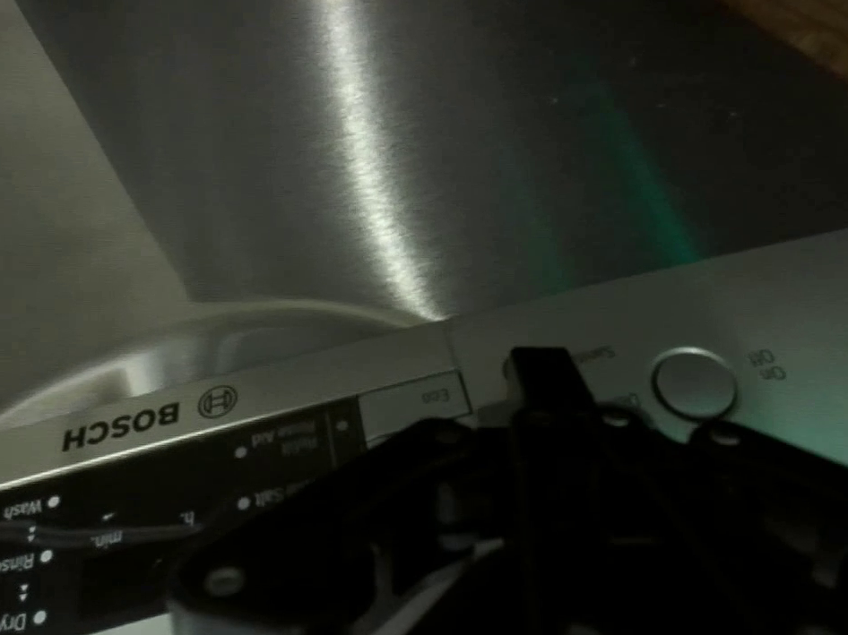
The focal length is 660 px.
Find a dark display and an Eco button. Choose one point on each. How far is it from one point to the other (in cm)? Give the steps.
Dark display: pixel (134, 536), depth ≈ 16.7 cm
Eco button: pixel (418, 398), depth ≈ 17.8 cm
Offset across the image ≈ 8.0 cm
Depth offset = 17.8 − 16.7 = 1.1 cm
Distance = √(offset across the image² + depth offset²) = √(8.0² + 1.1²) = 8.1 cm
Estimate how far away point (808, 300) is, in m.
0.182
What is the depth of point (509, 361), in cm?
16.1
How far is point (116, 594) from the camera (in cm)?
15.9
